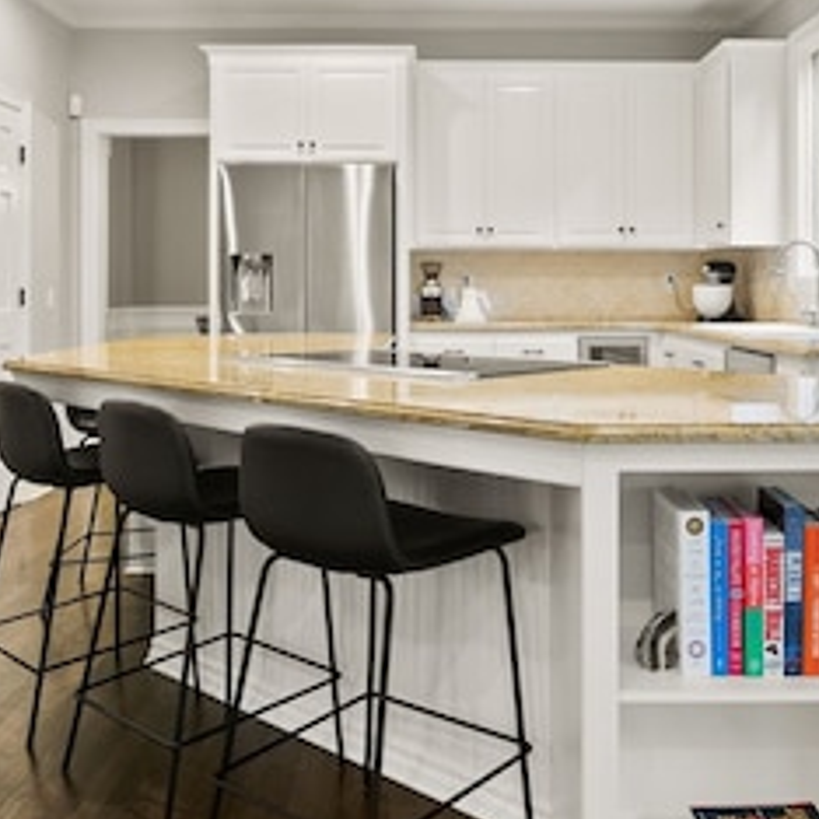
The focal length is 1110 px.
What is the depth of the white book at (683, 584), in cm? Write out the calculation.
Endpoints: (687, 493), (687, 677)
Physical size ≈ 31.4 cm
Apparent size = 677 − 493 = 184 px
Distance from the camera = focal length × physical size / apparent size = 1110 × 31.4 / 184 = 189.4 cm
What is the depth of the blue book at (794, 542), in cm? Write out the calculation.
Endpoints: (786, 492), (786, 674)
Physical size ≈ 31.2 cm
Apparent size = 674 − 492 = 182 px
Distance from the camera = focal length × physical size / apparent size = 1110 × 31.2 / 182 = 190.3 cm
